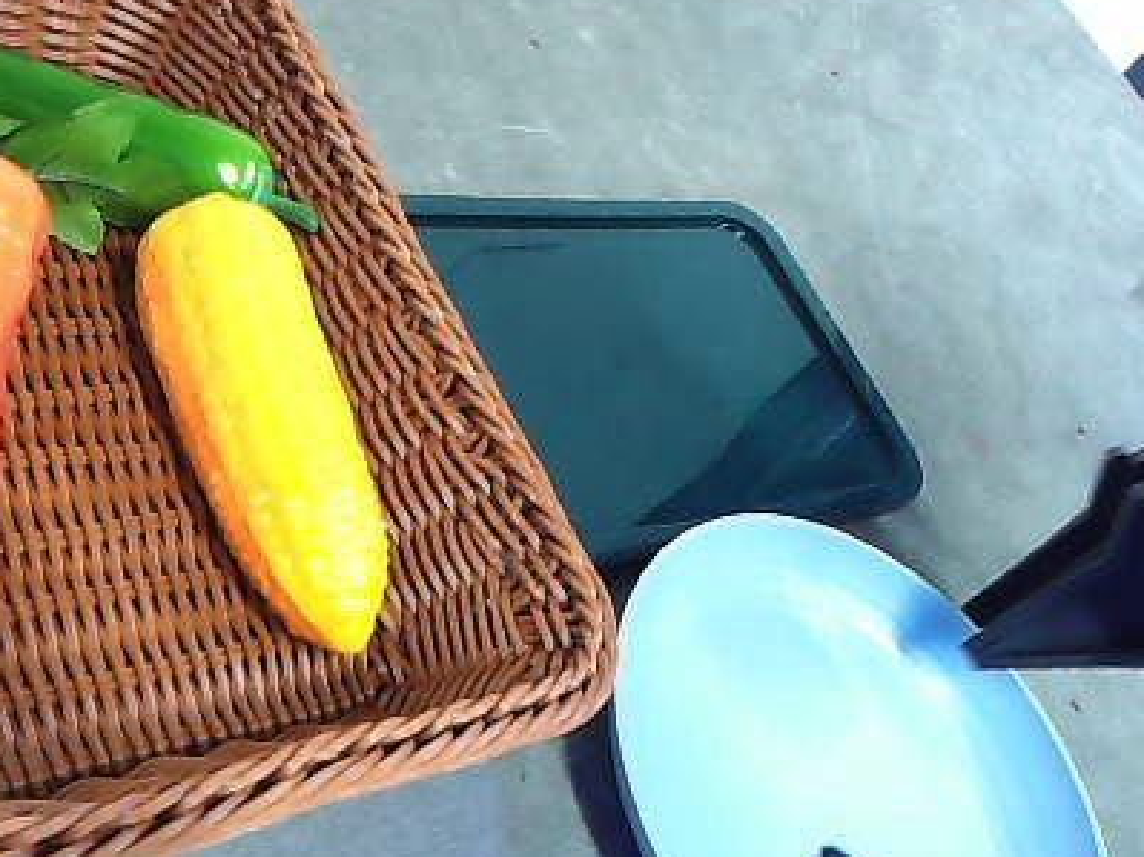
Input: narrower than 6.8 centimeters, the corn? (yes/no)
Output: yes
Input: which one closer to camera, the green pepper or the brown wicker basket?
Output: The brown wicker basket is the nearer one.
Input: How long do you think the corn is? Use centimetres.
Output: That's around 14 centimeters.
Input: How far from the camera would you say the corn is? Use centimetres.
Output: 35 centimeters from the camera.
